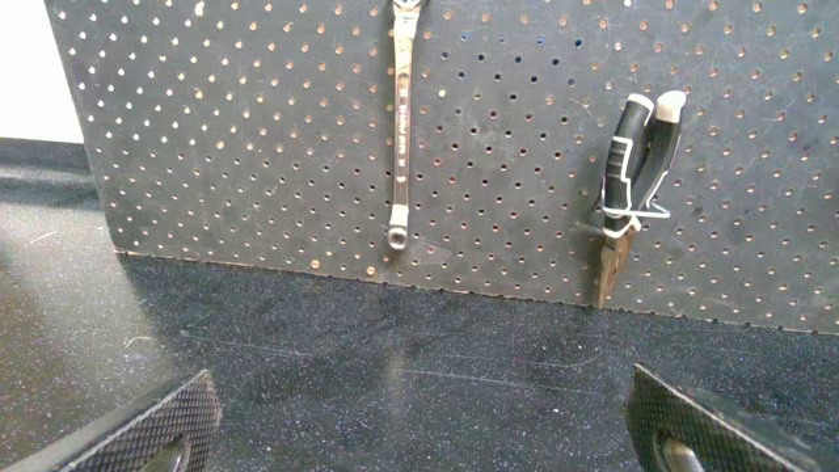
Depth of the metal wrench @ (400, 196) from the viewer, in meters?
0.347
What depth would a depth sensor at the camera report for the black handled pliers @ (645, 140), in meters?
0.290
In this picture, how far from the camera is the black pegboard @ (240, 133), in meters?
0.348
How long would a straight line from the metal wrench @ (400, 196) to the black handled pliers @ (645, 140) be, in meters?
0.182
